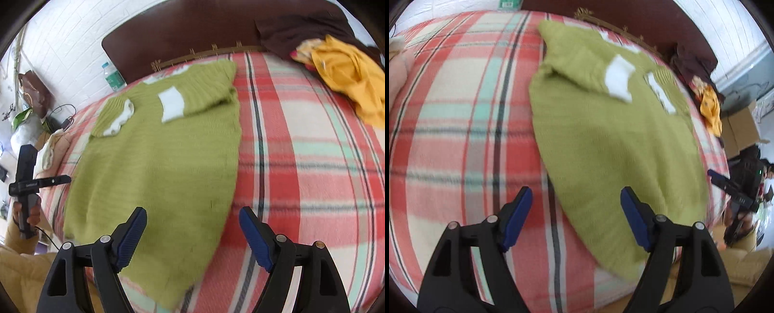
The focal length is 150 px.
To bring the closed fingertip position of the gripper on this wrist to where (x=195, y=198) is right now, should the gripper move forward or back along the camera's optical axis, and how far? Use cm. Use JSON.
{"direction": "forward", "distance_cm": 2.5}

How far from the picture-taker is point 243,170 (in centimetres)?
15.7

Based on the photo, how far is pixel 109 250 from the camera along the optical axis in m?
0.06

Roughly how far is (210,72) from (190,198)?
23.7 centimetres

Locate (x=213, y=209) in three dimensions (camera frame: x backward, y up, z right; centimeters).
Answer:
(-14.1, -4.0, 2.1)

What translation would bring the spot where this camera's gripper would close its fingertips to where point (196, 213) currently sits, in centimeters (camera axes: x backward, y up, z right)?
(-1.6, -0.8, 0.3)

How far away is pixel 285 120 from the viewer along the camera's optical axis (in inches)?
6.52

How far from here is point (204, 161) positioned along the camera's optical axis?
173 mm

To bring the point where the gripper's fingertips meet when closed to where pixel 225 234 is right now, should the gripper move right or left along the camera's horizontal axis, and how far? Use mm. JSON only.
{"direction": "right", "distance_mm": 31}

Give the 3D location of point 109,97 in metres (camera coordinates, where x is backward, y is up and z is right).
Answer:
(-0.515, 0.307, -0.357)

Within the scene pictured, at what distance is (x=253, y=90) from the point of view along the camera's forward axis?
21.5 cm

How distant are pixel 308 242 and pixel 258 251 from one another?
0.240ft

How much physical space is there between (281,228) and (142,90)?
41.0cm

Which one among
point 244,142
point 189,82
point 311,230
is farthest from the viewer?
point 189,82

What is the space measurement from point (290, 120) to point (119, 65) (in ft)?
2.04

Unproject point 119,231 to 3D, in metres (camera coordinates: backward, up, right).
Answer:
(-0.077, -0.038, -0.045)

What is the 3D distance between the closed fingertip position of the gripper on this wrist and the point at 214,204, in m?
0.03

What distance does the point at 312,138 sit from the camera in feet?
0.45

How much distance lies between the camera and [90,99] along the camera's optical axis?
0.64 meters

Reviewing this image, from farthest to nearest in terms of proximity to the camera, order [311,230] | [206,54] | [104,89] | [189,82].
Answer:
[104,89] → [206,54] → [189,82] → [311,230]

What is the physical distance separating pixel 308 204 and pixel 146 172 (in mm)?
197

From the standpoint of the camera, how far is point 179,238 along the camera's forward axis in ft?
0.45

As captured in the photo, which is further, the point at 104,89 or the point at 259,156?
the point at 104,89

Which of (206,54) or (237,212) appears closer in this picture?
(237,212)

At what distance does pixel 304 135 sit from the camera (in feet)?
0.47

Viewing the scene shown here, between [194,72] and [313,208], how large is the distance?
0.32 metres

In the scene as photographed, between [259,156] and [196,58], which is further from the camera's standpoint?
[196,58]
